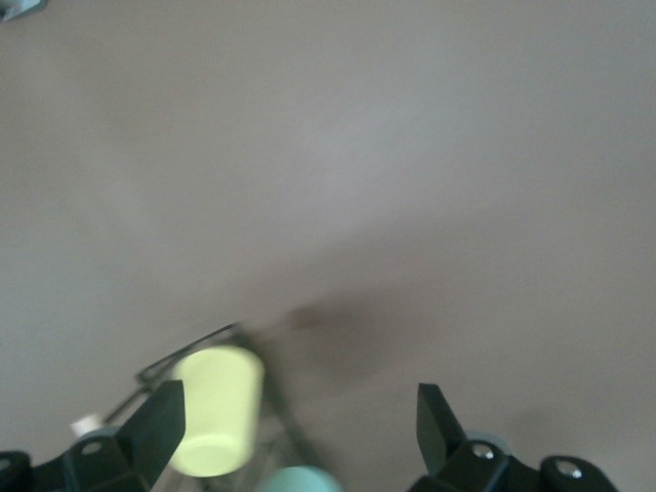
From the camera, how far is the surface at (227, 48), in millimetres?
417 millimetres
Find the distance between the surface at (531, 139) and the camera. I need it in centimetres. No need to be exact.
41 centimetres
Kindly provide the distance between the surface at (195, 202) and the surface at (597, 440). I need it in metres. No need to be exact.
0.52 metres
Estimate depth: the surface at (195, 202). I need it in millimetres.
439 millimetres
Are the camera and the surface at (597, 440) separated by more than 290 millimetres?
yes
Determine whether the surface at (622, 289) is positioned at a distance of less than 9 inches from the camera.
no
